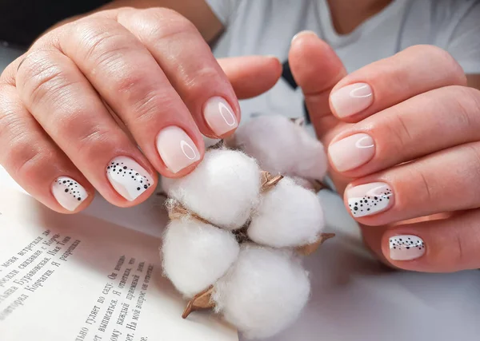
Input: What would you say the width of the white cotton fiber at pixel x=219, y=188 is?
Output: Around 2.9 cm, I'd say.
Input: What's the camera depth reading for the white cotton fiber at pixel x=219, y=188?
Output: Looks like 16.9 cm.
